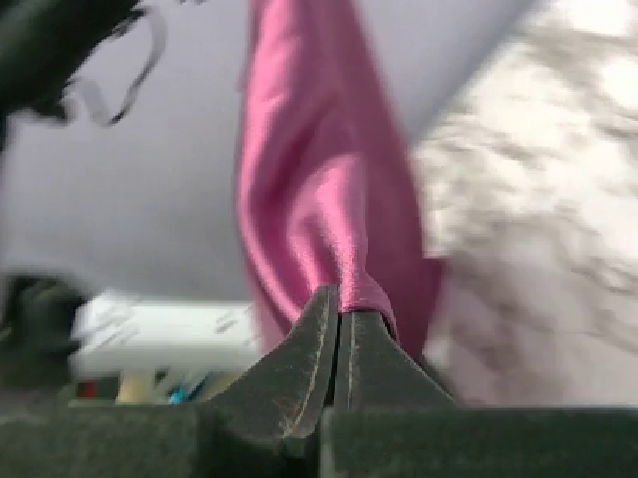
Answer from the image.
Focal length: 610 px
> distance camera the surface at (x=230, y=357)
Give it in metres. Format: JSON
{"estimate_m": 0.570}
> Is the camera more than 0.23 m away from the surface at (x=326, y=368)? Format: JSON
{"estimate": false}
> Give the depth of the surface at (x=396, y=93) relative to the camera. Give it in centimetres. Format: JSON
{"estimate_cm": 81.1}
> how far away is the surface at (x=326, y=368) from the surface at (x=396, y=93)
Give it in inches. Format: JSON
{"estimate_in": 29.8}
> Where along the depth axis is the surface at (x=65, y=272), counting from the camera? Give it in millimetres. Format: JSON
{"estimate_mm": 838}
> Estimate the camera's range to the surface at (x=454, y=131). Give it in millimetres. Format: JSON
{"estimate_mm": 767}
